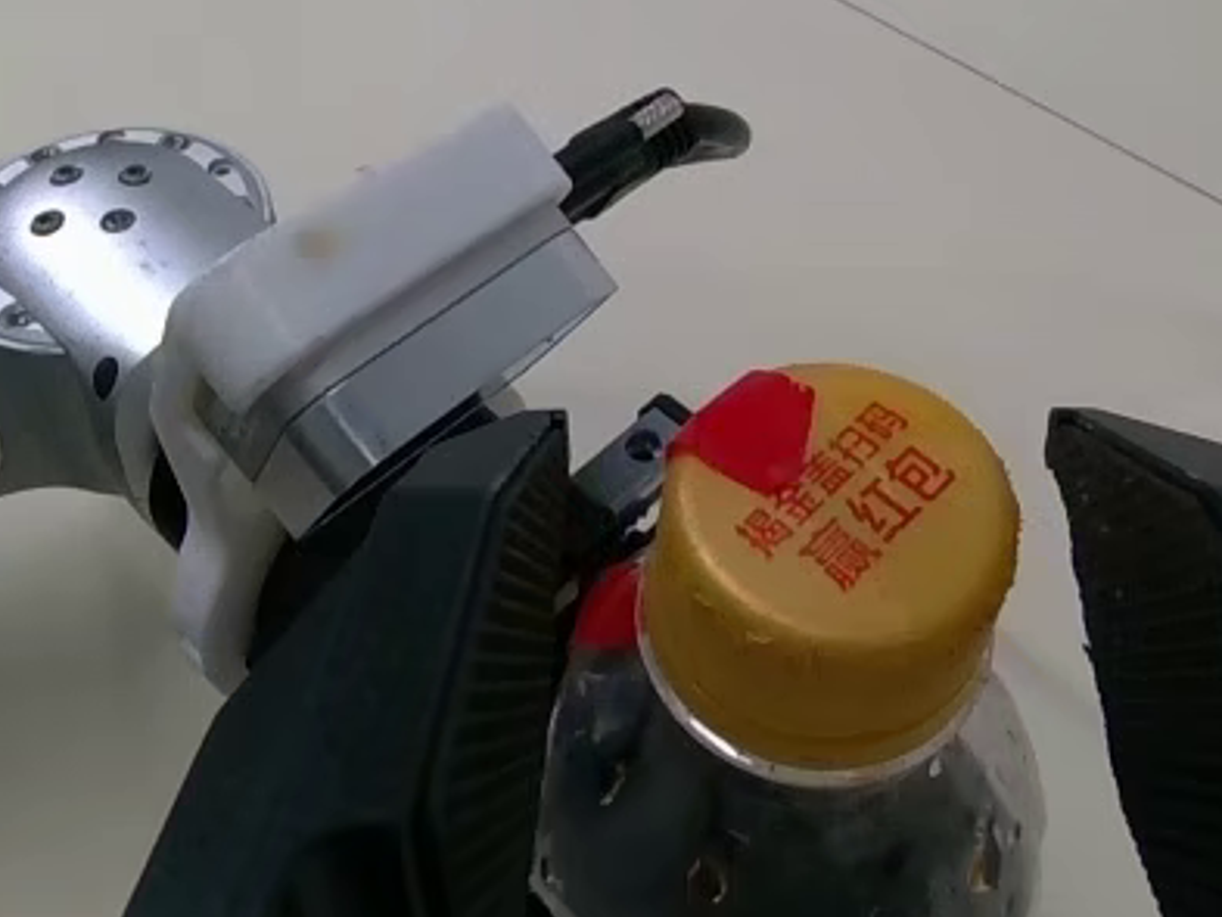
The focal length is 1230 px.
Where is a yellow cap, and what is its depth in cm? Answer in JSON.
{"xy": [819, 613], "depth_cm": 8.9}
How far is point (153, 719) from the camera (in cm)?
27.6
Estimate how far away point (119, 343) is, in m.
0.196
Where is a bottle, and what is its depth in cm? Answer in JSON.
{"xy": [794, 812], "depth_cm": 10.9}
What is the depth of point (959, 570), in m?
0.092
